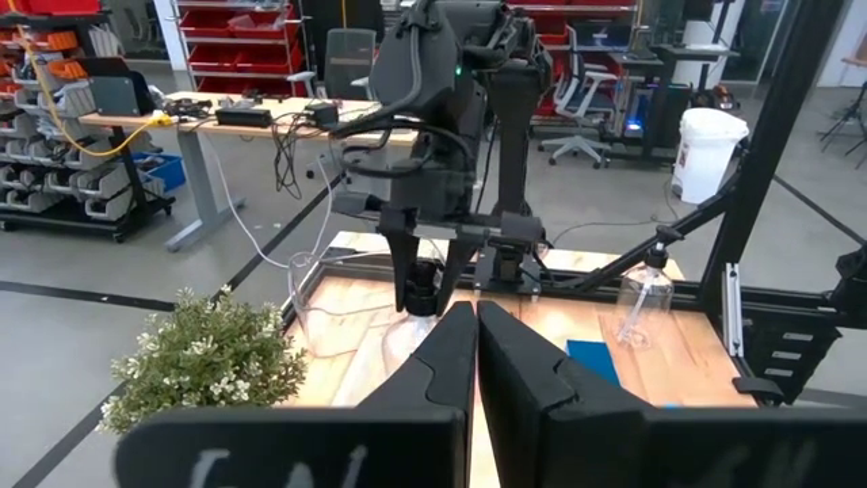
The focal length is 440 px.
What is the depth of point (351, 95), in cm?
331.7
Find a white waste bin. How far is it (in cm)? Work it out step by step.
Pixel: (714, 129)
Edges: (680, 143), (725, 167)
Size in the image = √((725 - 680)² + (167 - 143)²) = 51 px
True size ≈ 34.0 cm
Distance = focal length · true size / size in the image = 440 · 34.0 / 51 = 293.3 cm
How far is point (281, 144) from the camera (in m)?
2.096
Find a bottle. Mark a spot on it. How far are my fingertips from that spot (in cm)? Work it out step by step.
Where the fingertips would meet: at (477, 324), depth ≈ 11.0 cm
Bottle: at (645, 296), depth ≈ 68.4 cm
Forward = object depth - fingertip depth = 68.4 - 11.0 = 57.4 cm
Right of the fingertips ≈ 31.7 cm
Down from the fingertips ≈ 5.6 cm
Straight-line distance = √(forward² + right² + down²) = √(57.4² + 31.7² + 5.6²) = 65.8 cm
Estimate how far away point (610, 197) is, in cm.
329.6
